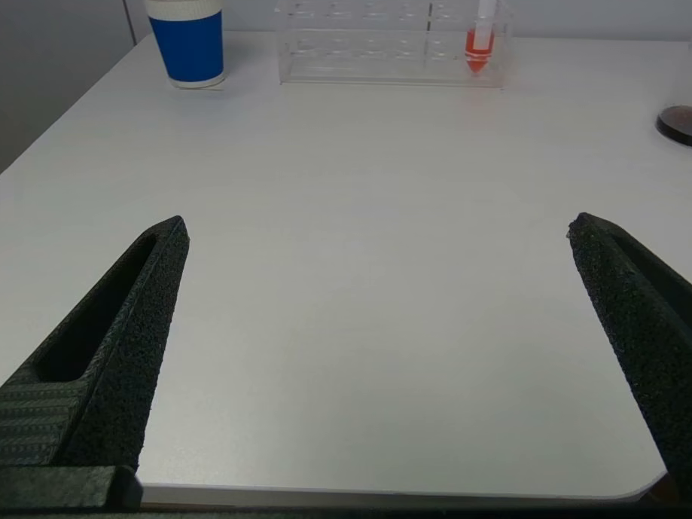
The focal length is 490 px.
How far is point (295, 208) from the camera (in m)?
0.354
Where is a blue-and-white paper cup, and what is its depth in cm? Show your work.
Pixel: (185, 13)
Opposite edges: (155, 35), (221, 30)
Span in the image = sqrt((221 - 155)**2 + (35 - 30)**2) = 66 px
Actual span ~ 6.5 cm
Distance from the camera = focal length * actual span / span in the image = 490 * 6.5 / 66 = 48.3 cm
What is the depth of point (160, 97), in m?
0.495
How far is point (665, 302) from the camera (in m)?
0.090
